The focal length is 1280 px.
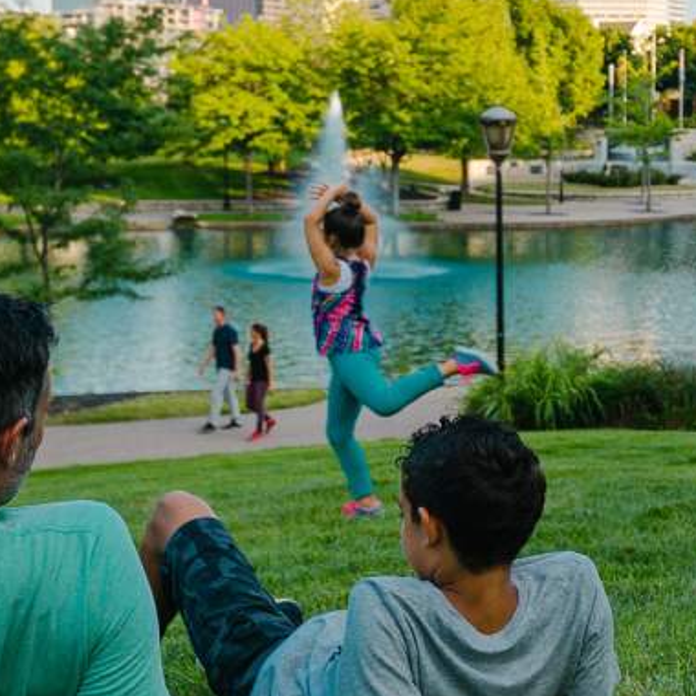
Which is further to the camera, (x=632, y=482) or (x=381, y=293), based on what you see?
(x=381, y=293)

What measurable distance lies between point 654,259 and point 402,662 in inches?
1446

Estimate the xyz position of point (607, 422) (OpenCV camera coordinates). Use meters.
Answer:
(2.88, 0.82, 14.15)

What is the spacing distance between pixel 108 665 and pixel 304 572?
350cm

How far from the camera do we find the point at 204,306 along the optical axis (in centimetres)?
2922

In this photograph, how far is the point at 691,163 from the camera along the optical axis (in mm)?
76983

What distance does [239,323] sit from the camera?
88.0ft

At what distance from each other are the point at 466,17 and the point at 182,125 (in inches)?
1541

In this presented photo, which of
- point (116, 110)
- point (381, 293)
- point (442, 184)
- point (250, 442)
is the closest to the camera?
point (250, 442)

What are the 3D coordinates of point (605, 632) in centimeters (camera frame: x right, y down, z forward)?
(54, 60, 268)

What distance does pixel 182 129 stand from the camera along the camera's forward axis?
67.5 ft

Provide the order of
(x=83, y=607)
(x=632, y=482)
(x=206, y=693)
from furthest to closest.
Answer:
(x=632, y=482) > (x=206, y=693) > (x=83, y=607)

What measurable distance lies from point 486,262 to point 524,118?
2058 cm

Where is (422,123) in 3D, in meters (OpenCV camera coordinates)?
(3.10, -9.38, 52.96)

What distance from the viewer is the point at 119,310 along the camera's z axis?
2875cm

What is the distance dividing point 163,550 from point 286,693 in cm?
59

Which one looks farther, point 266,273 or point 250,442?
point 266,273

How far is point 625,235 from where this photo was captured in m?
46.3

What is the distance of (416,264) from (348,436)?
30225 millimetres

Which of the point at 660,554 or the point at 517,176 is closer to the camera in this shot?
the point at 660,554

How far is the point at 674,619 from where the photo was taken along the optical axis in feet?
14.1

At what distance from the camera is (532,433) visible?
12798 millimetres

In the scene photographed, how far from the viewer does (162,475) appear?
39.2ft
